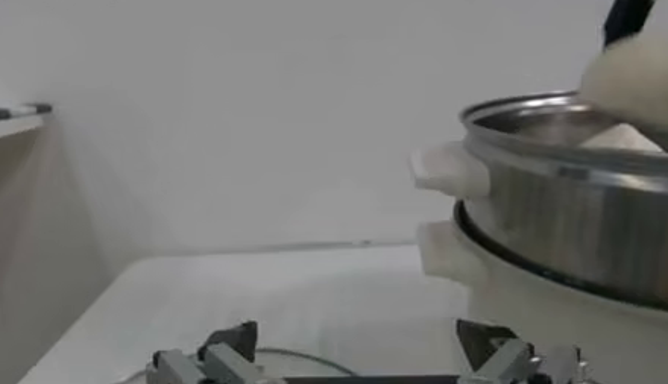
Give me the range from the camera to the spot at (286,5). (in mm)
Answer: 641 millimetres or so.
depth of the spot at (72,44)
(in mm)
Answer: 661 millimetres.
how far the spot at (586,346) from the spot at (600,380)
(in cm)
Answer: ~1.9 centimetres
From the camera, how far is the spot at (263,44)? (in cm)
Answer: Depth: 65.5 centimetres.
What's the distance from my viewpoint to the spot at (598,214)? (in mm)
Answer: Depth: 242 millimetres.
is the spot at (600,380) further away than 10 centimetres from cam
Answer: Yes.
